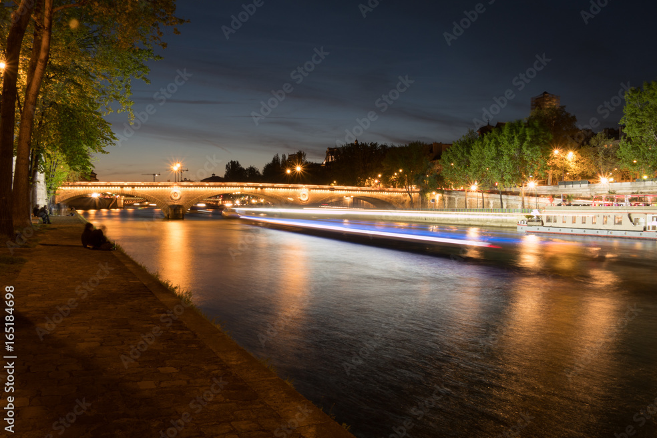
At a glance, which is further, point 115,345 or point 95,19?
point 95,19

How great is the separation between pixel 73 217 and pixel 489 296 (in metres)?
51.1

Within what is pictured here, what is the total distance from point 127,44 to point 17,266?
35.5ft

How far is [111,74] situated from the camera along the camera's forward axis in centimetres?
2400

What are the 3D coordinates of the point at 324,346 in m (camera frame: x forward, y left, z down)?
(9.03, 0.08, 2.38)

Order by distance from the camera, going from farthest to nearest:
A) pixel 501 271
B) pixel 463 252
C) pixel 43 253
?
1. pixel 463 252
2. pixel 501 271
3. pixel 43 253

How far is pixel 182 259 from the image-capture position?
2343cm

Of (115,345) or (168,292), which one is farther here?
(168,292)

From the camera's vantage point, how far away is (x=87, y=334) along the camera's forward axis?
664cm

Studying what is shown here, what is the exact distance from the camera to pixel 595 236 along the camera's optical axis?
43.1 meters

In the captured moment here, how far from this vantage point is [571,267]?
21.2m

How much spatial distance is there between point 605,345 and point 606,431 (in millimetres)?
3903

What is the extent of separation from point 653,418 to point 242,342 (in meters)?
6.53

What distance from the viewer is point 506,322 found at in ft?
35.4

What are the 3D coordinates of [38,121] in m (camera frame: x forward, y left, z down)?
(25.14, 15.04, -5.07)

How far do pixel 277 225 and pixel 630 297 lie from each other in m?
54.5

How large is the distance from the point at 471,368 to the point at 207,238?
32995 millimetres

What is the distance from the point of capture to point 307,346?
29.7ft

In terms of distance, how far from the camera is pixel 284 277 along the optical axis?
17964 mm

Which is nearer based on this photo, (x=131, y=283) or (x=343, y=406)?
(x=343, y=406)

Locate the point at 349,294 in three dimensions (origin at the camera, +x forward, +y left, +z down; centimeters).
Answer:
(1457, -63, 226)

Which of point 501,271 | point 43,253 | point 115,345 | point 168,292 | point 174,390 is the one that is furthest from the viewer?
point 501,271

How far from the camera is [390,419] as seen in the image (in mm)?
6049
